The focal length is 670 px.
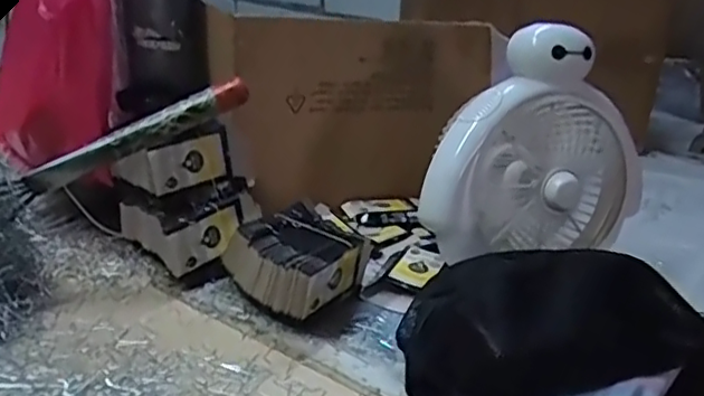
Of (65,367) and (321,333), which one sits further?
(321,333)

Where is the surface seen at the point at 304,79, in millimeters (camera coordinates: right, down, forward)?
(-57, -142, 808)

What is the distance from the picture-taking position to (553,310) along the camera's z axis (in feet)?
1.877

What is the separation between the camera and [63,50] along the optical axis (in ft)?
2.233

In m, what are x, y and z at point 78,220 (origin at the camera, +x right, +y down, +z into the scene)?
(-0.321, 0.027, 0.784)

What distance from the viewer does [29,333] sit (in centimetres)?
58.4

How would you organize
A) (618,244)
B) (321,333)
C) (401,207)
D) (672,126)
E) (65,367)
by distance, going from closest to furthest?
(65,367) < (321,333) < (618,244) < (401,207) < (672,126)

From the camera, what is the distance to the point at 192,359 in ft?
1.885

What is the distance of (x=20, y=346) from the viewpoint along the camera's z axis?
0.569m

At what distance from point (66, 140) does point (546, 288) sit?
0.517 meters

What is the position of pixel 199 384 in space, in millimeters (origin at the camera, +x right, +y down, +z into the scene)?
(-124, 151, 543)

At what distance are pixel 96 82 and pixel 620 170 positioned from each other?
1.867ft

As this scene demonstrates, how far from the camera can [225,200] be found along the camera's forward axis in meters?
0.708

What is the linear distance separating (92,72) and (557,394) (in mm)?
546

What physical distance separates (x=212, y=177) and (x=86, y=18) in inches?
7.91

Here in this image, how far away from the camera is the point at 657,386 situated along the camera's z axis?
56.2 cm

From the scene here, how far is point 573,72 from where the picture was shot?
0.660 m

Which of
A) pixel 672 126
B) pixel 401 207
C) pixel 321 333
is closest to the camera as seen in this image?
pixel 321 333

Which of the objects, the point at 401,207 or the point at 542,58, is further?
the point at 401,207

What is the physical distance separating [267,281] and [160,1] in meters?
0.349

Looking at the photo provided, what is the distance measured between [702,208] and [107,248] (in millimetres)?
873

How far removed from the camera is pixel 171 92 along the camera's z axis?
0.769 m

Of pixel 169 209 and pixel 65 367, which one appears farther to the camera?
pixel 169 209
